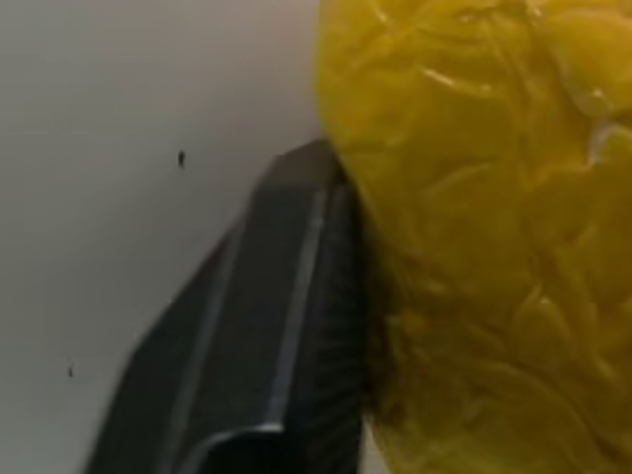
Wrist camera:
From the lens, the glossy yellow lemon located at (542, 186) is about 69 mm away.
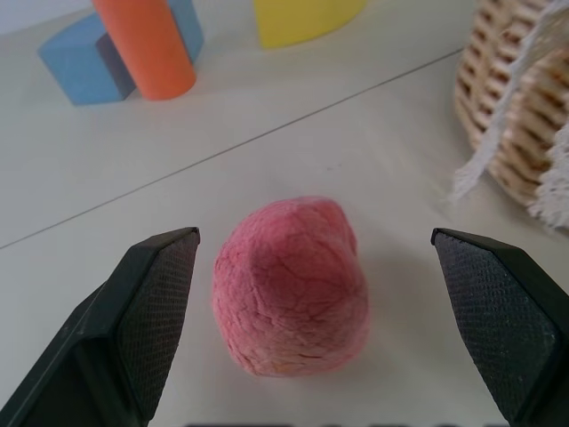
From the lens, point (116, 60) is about 303 mm away.
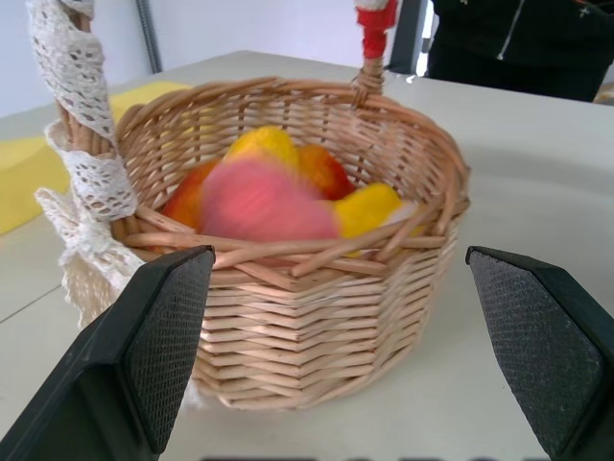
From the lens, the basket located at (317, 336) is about 157 mm away.
